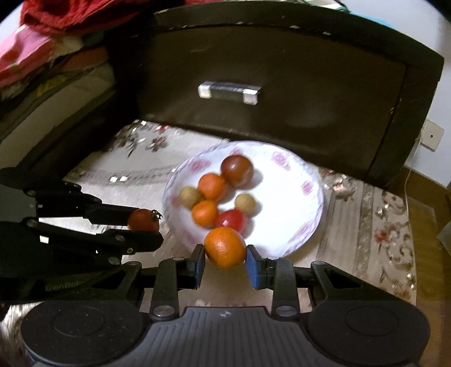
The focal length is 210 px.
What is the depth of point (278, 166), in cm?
27.1
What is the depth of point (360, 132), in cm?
22.6
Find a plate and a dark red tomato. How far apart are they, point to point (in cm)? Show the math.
Plate: pixel (285, 187), depth: about 25.5 cm
Dark red tomato: pixel (234, 218), depth: about 20.8 cm
Gap across the image: about 7.5 cm
Depth gap = 25.5 - 20.8 = 4.7 cm
Total distance = sqrt(gap across the image^2 + depth gap^2) = sqrt(7.5^2 + 4.7^2) = 8.9 cm
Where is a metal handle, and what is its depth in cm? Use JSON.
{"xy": [243, 93], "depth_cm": 25.2}
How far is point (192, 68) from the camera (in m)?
0.270
